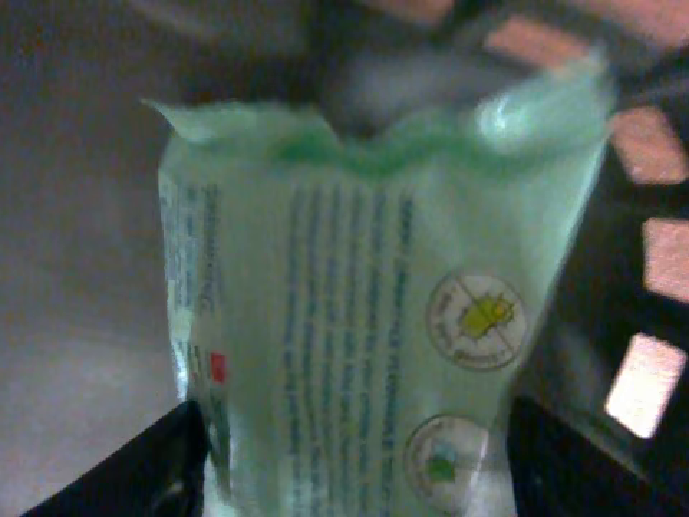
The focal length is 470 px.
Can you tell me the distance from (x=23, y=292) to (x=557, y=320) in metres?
0.13

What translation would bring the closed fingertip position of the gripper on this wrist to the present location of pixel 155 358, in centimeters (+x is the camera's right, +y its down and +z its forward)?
(-4.7, -1.0, 1.6)

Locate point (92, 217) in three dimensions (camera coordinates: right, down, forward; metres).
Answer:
(-0.054, -0.009, 0.101)

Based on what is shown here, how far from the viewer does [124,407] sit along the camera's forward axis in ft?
0.37

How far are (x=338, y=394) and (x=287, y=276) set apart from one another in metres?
0.02

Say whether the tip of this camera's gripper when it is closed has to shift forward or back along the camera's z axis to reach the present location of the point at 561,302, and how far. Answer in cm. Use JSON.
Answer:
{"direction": "forward", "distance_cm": 2.1}

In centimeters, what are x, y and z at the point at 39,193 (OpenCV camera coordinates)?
(-6.3, -1.4, 9.9)

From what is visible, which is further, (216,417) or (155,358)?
(155,358)

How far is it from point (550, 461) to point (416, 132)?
6.7cm

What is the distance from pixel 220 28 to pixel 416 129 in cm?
4.5

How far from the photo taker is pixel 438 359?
0.282 ft

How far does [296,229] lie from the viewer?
0.08 metres

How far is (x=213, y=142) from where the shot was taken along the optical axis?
0.312 ft

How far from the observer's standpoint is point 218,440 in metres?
0.09

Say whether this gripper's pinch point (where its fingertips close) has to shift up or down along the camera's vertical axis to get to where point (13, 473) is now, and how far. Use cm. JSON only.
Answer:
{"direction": "down", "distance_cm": 1.8}

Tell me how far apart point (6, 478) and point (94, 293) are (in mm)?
53

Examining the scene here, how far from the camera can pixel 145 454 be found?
0.07 metres

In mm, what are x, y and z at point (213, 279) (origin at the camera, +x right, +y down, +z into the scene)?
(-24, 4, 88)

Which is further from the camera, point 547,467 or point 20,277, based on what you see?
point 20,277

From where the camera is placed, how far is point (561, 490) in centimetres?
7.1

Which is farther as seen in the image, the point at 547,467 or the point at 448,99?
the point at 448,99

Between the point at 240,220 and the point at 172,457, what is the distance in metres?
0.04

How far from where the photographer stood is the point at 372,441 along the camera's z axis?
88 millimetres

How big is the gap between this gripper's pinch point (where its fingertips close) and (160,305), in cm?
5.2

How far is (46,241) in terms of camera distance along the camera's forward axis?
101 millimetres
